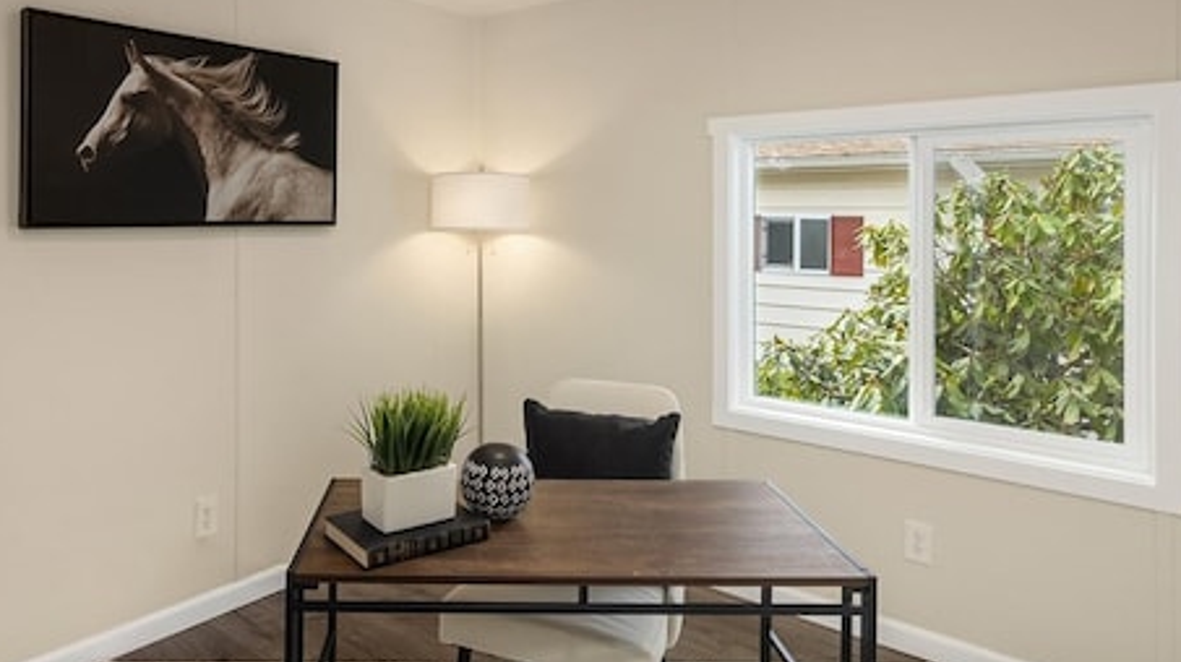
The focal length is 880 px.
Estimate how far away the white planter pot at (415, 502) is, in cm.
180.0
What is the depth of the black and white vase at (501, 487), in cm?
191.7
